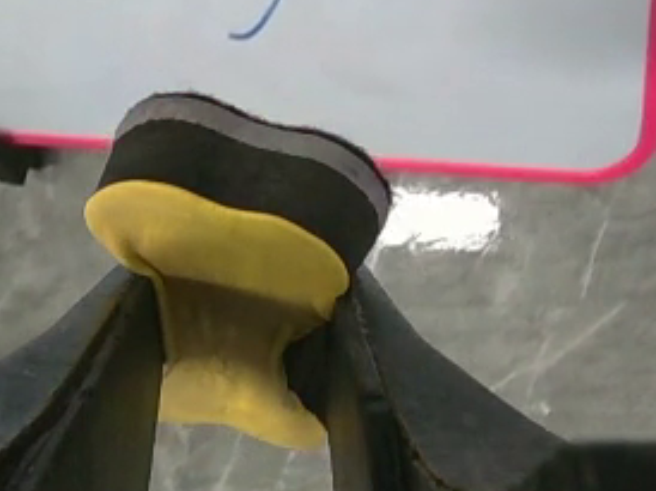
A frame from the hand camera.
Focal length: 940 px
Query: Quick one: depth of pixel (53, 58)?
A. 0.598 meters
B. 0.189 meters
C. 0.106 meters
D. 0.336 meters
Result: D
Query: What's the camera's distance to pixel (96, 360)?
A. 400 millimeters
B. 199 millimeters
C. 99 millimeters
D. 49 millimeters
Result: C
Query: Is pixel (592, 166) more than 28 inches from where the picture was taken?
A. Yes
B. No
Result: B
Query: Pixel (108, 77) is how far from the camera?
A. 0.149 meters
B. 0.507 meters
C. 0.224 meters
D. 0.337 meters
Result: D
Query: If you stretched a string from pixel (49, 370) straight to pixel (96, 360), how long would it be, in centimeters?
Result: 0.5 centimeters
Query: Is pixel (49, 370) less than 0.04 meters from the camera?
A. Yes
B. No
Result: B
